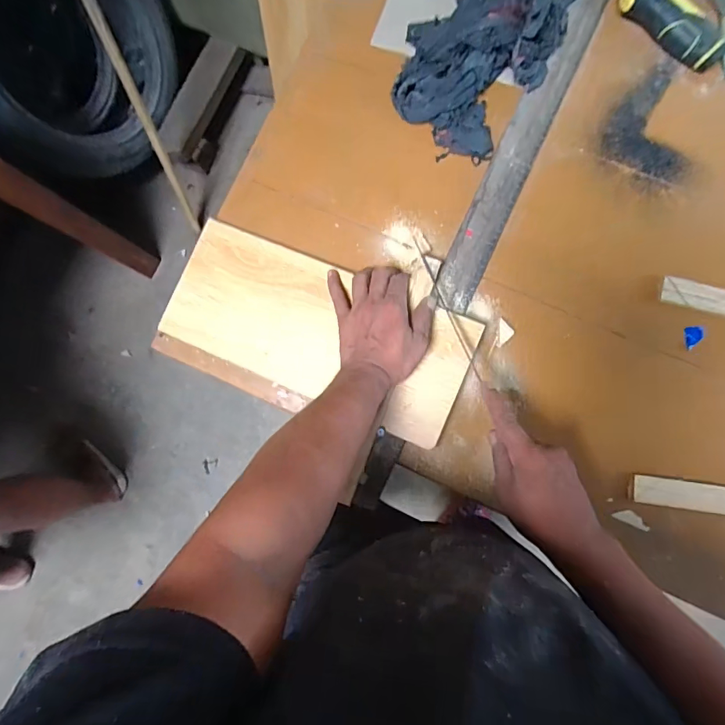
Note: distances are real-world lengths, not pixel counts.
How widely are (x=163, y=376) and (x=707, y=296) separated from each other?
1.358 m

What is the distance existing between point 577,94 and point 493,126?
112mm

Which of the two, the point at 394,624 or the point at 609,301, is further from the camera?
the point at 609,301

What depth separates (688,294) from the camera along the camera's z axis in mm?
518

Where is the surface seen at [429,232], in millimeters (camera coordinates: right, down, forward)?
(84, -163, 559)

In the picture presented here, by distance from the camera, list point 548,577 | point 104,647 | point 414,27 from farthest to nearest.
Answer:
point 414,27
point 548,577
point 104,647

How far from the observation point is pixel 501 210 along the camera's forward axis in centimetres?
54.1

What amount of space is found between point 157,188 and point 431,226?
3.743 ft

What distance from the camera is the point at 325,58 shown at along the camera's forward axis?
58.7cm

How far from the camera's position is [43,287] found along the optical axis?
4.752ft

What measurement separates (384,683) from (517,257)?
18.44 inches

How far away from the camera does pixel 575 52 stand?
0.549 metres

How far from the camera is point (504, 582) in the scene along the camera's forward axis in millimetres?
299

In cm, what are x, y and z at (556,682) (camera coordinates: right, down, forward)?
(10.2, 16.8, 23.5)

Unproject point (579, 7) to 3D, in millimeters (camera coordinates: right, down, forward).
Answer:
(266, -434, 547)

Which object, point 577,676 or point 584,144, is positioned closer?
point 577,676

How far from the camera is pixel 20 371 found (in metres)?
1.399

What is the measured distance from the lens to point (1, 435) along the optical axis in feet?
4.319

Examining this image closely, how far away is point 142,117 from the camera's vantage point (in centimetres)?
104.9

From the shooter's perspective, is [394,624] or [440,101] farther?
[440,101]

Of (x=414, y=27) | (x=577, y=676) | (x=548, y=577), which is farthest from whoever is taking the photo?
(x=414, y=27)

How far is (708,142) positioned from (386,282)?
1.413 feet

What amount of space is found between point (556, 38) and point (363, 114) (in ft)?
0.792
